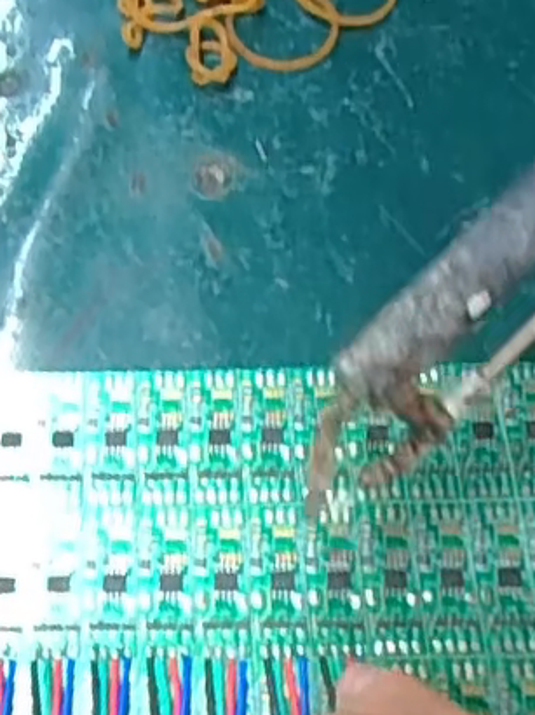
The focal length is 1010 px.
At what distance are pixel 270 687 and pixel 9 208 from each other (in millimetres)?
133

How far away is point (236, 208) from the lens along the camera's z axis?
0.262 m

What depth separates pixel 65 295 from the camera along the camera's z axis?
0.817 ft

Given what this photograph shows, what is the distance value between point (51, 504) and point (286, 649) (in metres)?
0.059

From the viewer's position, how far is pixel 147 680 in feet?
0.703

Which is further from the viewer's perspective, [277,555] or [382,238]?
[382,238]

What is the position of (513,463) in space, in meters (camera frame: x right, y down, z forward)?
(0.054, 0.023, 0.239)

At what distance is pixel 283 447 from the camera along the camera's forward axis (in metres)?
0.236

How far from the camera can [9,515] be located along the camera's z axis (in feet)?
0.736

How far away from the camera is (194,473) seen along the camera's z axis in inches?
9.14

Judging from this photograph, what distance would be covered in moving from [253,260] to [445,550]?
0.082 m

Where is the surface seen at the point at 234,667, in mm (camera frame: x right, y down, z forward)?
(-7, 64, 217)

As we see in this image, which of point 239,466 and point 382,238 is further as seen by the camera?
point 382,238

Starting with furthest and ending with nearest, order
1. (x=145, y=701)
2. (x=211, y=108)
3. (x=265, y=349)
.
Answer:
1. (x=211, y=108)
2. (x=265, y=349)
3. (x=145, y=701)

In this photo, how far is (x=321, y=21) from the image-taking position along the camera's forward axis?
0.287 m

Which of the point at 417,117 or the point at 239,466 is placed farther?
the point at 417,117

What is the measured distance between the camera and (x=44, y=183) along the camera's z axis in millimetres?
261

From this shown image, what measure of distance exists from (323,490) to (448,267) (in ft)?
0.220

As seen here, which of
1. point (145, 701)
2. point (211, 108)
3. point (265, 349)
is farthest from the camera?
point (211, 108)

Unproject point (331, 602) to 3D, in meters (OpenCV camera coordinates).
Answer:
(0.013, 0.052, 0.224)

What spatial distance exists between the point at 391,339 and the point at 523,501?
0.218ft

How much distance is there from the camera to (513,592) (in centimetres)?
22.7

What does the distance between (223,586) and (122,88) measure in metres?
0.137
